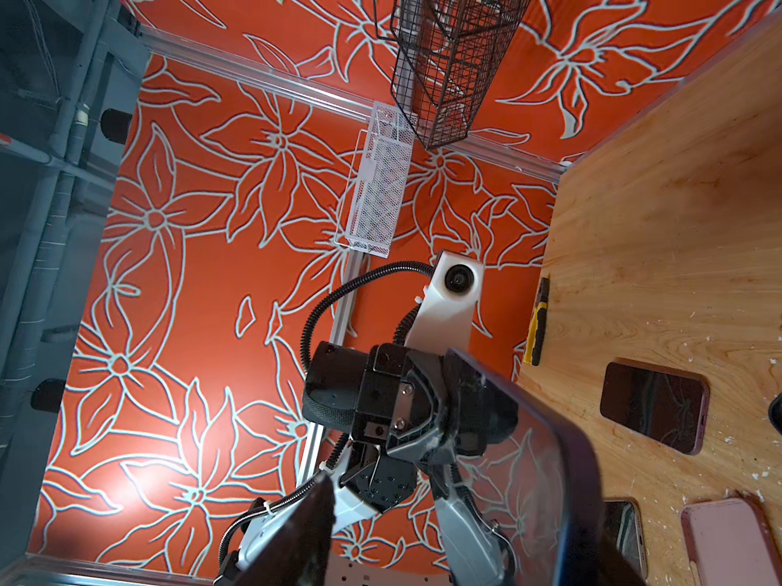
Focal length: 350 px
Is the Euclidean distance from the gripper fingertips to the pink case near (735,567) greater than 200 mm?
A: Yes
B: No
Answer:
A: Yes
Is the tool center point of the end effector to the left of the phone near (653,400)?
A: Yes
B: No
Answer:
A: Yes
Does forward motion of 200 mm put the gripper's fingertips on the near side of the point level with the phone?
A: Yes
B: No
Answer:
A: Yes
